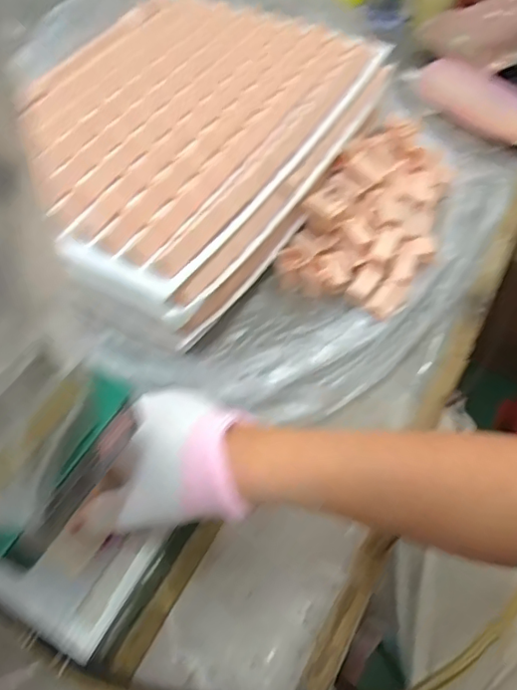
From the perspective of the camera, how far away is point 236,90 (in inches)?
22.42

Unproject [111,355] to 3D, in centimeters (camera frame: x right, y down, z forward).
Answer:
(-11.8, 0.9, 45.8)

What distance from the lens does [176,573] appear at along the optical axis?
410 mm

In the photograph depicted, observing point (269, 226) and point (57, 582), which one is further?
point (269, 226)

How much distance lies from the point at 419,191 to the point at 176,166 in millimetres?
246

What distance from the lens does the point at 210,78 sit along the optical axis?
0.581m

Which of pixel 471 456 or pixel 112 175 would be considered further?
pixel 112 175

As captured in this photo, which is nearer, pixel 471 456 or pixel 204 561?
pixel 471 456

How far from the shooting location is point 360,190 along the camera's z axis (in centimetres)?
57.7

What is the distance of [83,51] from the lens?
0.606m

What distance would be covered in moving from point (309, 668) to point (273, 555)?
0.078 metres

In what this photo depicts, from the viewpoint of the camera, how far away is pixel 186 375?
482 millimetres

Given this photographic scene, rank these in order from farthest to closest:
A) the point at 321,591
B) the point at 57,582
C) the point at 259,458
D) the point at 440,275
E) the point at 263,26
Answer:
1. the point at 263,26
2. the point at 440,275
3. the point at 321,591
4. the point at 57,582
5. the point at 259,458

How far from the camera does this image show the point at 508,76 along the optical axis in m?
0.672

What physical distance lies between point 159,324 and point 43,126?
22.8 cm

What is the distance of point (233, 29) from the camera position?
2.131 feet

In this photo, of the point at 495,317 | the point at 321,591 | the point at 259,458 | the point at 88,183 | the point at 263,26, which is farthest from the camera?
the point at 495,317

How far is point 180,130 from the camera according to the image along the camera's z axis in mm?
530

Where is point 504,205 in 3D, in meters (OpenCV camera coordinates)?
(0.237, -0.134, 0.550)

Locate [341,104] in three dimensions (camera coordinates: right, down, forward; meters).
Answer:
(0.083, -0.241, 0.572)

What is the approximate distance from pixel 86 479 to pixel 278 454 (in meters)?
0.113

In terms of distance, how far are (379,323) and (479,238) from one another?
13.8 centimetres

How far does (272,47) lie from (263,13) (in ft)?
0.256
